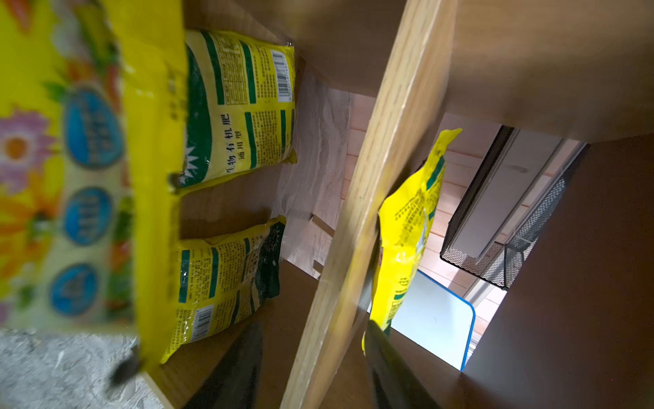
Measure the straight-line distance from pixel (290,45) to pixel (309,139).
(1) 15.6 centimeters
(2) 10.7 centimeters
1
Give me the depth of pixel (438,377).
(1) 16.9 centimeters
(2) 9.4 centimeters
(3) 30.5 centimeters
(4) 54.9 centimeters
3
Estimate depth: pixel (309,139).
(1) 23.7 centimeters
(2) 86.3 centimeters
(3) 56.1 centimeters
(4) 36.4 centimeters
4
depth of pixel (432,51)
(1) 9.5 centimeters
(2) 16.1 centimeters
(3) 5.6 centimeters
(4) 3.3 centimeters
1
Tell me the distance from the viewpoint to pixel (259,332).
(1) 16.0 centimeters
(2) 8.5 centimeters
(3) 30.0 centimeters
2
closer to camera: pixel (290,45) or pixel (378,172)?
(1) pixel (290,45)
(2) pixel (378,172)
2
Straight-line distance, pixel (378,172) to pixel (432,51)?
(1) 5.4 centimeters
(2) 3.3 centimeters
1
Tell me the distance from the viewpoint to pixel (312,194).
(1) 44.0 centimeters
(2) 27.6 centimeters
1
